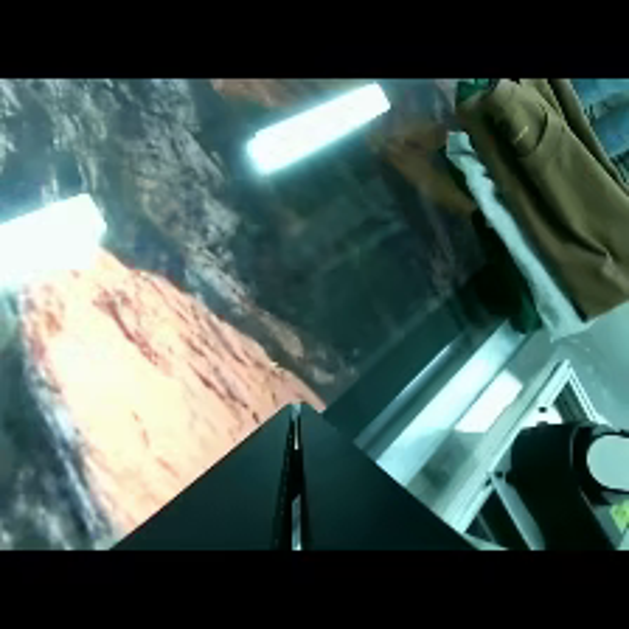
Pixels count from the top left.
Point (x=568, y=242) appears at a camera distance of 789 millimeters.
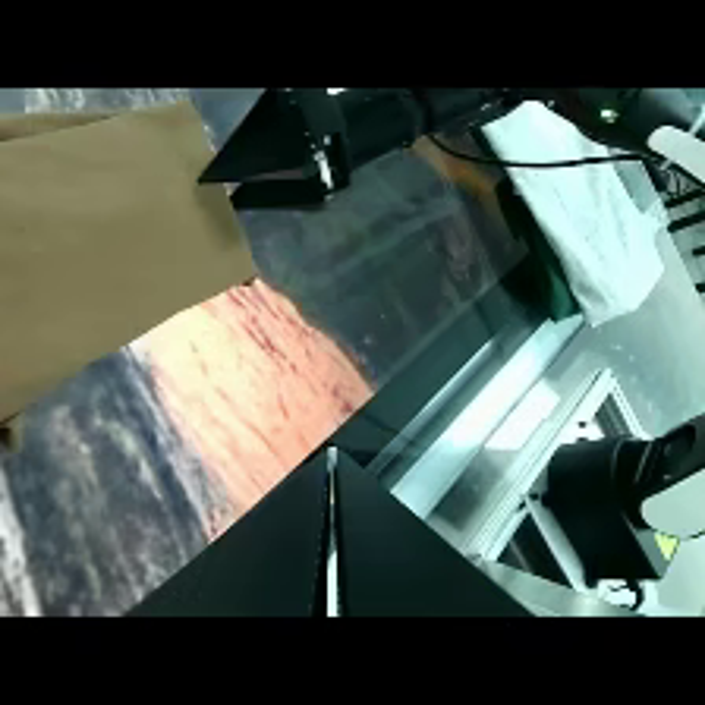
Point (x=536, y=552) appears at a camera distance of 724 millimeters.
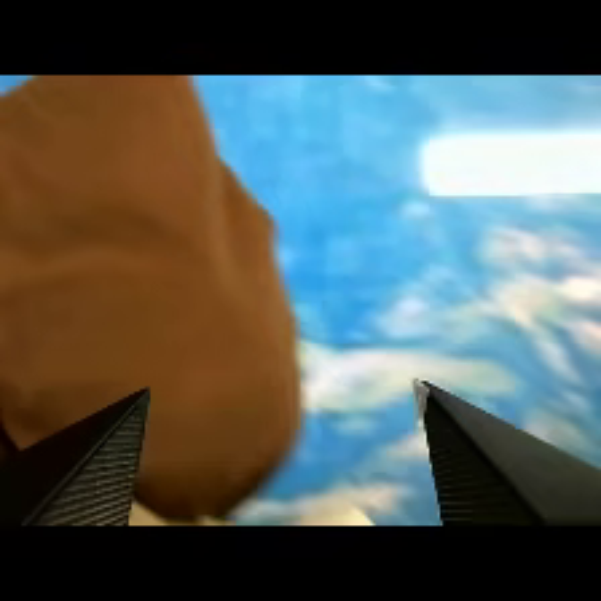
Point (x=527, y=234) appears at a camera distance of 301 millimeters.
